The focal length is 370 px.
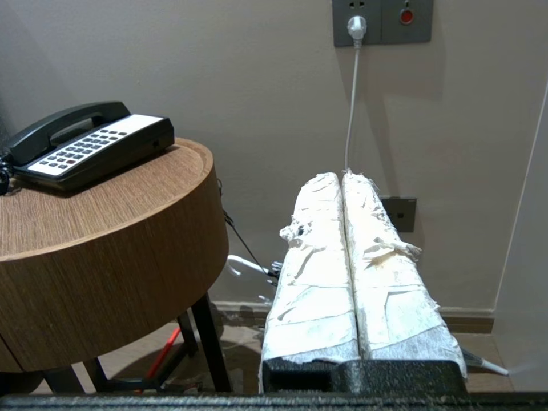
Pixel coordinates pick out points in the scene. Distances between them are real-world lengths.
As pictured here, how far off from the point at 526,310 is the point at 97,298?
0.79m

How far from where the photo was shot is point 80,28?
0.73 m

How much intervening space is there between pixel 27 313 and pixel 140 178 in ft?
0.72

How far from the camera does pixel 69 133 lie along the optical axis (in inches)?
24.08

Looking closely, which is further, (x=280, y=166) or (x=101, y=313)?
(x=280, y=166)

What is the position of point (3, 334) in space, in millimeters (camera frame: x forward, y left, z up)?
(419, 290, -139)

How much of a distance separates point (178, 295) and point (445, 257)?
2.090 ft

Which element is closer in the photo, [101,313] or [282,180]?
[101,313]

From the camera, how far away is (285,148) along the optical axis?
77.3cm

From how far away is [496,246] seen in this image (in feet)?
2.63

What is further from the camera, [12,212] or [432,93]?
[432,93]

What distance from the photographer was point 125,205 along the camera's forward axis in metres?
0.47

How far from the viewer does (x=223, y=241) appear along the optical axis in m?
0.58

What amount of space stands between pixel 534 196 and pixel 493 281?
277mm

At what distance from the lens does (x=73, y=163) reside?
1.729 feet

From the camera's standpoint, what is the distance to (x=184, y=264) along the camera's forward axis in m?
0.48

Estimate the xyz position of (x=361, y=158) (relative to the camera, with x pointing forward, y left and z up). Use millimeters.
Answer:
(755, -181, 96)

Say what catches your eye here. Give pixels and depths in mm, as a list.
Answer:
- wall socket [381,21]: 617 mm
